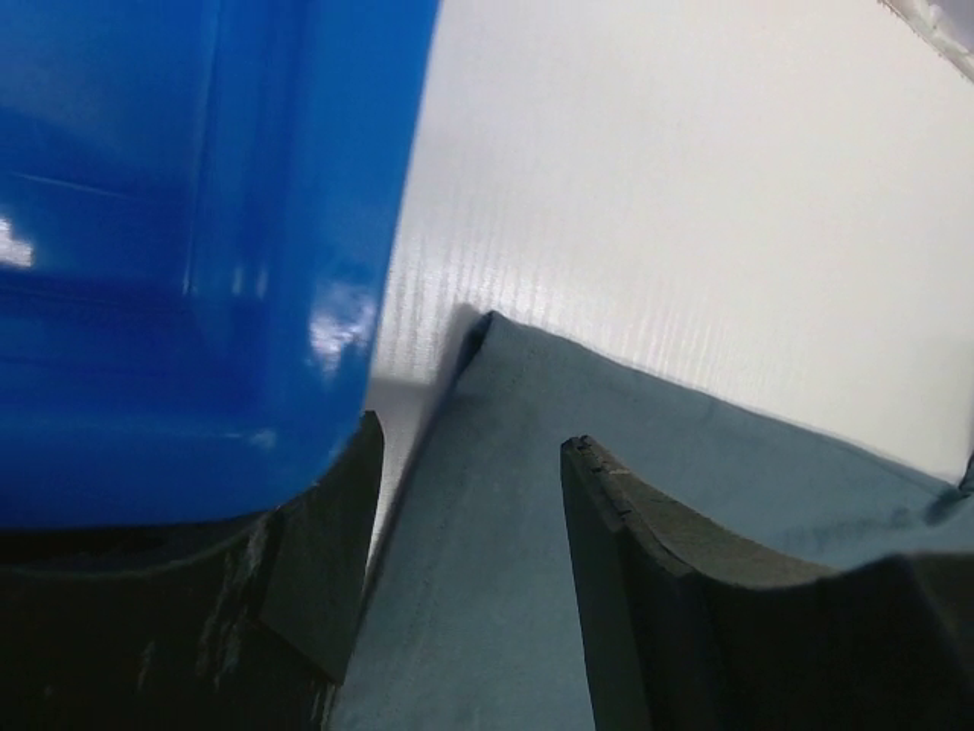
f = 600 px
[request] Should the gripper move right or left so that it ends up closer to the blue plastic bin at column 204, row 153?
[reply] left
[request] Camera directions only: what left/right, up/down and forward/back move takes the blue cloth at column 472, row 635 to the blue plastic bin at column 204, row 153? Answer in centimetres.
[reply] left by 5 cm, then up by 12 cm, then back by 6 cm
